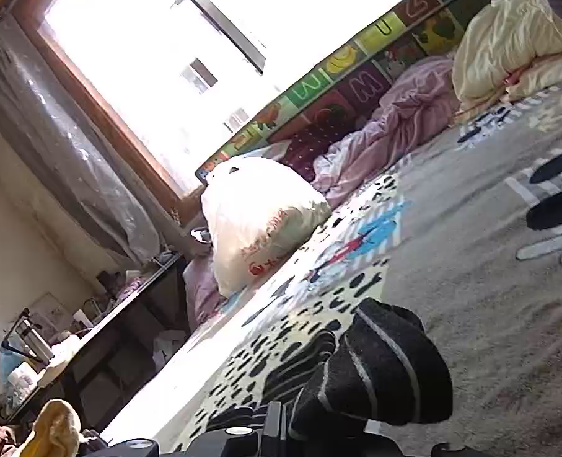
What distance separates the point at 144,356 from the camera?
2.266 metres

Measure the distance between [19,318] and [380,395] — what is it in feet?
6.975

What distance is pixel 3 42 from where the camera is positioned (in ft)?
6.344

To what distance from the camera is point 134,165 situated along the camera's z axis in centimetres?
207.6

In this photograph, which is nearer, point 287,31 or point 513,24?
point 513,24

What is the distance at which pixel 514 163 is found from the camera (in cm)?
52.5

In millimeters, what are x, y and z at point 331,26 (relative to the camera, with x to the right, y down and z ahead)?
(193, -822, 1732)

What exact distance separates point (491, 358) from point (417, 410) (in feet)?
0.666

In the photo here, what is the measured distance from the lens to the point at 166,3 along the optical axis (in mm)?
1861

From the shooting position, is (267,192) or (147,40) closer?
(267,192)

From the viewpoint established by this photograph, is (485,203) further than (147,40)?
No

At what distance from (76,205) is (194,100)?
755 mm

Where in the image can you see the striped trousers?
[385,374]

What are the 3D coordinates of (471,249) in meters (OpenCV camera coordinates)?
(0.179, 0.016, 0.410)

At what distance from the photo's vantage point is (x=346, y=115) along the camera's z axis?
1.714 m

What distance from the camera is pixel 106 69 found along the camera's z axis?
2035 mm

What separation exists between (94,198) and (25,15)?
3.686 ft

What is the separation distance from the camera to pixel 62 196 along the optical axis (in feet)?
6.897
